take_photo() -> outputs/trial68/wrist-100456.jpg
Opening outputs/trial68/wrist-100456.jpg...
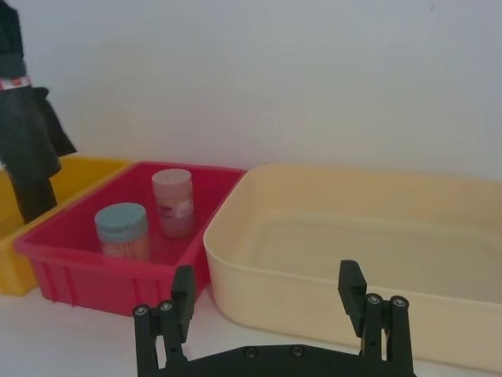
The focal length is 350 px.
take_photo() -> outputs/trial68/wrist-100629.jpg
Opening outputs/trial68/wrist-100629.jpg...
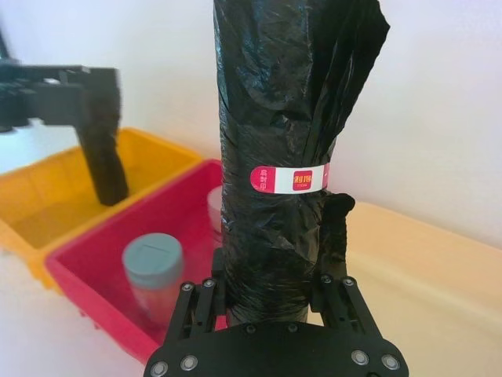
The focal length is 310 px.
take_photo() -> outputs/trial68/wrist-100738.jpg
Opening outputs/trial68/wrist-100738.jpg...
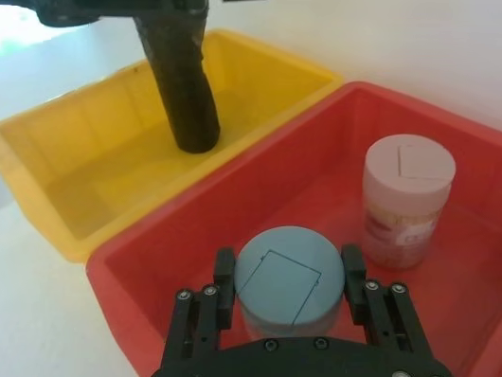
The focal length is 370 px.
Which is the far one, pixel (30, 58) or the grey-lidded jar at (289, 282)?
pixel (30, 58)
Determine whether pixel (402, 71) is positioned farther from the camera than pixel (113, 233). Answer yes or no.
yes
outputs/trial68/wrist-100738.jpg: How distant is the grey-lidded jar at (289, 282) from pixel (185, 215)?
approx. 9.3 centimetres
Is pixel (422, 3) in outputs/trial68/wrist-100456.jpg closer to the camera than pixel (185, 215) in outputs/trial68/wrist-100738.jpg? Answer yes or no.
no
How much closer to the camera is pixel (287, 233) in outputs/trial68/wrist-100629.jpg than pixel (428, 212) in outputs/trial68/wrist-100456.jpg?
34.0 centimetres
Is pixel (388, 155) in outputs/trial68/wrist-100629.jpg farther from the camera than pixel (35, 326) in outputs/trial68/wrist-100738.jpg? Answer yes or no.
yes
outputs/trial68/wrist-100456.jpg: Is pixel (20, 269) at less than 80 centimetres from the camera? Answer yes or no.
yes
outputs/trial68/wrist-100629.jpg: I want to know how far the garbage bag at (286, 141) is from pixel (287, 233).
approx. 3.8 centimetres
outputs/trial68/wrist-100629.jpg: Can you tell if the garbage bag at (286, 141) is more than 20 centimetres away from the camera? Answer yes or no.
no
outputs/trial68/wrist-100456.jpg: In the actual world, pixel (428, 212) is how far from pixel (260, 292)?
approx. 29.2 centimetres
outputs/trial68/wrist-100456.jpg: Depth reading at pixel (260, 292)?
approx. 28.5 centimetres
